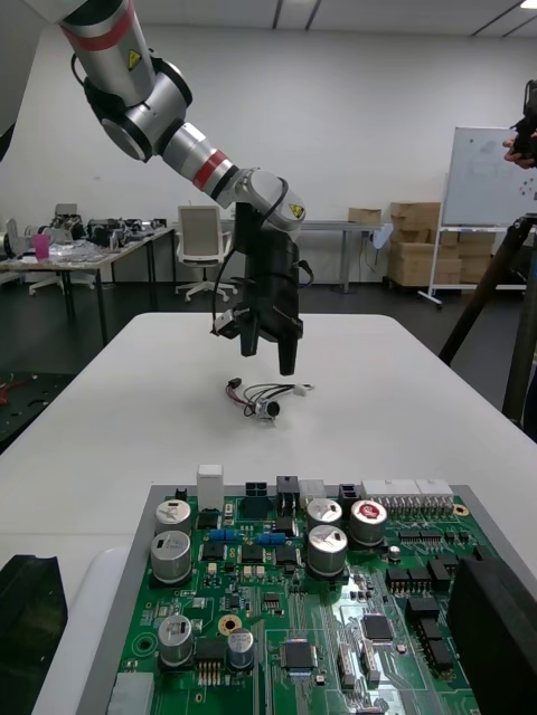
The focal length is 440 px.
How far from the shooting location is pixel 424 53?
14.358 ft

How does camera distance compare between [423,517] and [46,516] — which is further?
[46,516]

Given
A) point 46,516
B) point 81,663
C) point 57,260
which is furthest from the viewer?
point 57,260

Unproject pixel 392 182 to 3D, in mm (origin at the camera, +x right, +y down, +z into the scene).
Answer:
(1414, -1922, 4766)

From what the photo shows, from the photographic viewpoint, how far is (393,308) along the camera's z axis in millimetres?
4330

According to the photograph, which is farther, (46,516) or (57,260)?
(57,260)

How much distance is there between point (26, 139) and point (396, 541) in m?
5.530

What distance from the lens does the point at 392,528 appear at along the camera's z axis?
0.751 feet

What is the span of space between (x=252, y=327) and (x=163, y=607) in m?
0.478

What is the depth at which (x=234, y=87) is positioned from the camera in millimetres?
4419

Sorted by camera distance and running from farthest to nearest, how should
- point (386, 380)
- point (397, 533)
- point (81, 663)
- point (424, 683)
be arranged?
point (386, 380), point (397, 533), point (81, 663), point (424, 683)

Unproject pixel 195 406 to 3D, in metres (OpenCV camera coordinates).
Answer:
(-0.106, 0.075, 0.696)

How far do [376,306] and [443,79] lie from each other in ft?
8.025

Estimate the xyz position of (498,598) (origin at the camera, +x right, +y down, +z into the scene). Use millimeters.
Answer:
(44, 45, 81)

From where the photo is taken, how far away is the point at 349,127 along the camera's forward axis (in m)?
4.569

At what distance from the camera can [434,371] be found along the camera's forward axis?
0.859m

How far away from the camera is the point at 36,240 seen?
239.1cm

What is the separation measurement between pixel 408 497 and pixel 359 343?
79.4cm

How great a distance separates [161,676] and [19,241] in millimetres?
2921

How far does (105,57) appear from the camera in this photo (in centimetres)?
51.8

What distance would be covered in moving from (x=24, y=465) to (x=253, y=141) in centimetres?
472.3

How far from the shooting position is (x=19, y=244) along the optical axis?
2.583 metres

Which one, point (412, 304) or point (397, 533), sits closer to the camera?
point (397, 533)
